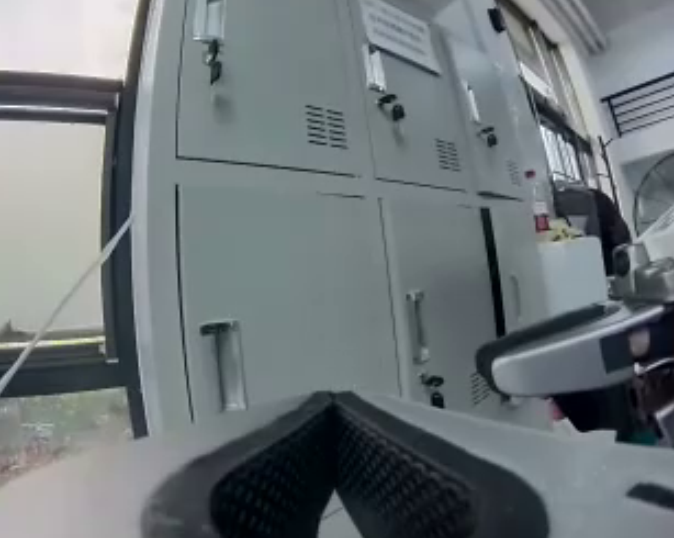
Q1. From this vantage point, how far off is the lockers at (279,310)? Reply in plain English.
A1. Depth: 381mm.

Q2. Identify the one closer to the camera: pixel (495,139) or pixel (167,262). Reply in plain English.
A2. The closer one is pixel (167,262).

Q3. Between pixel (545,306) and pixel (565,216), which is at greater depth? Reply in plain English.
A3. pixel (565,216)

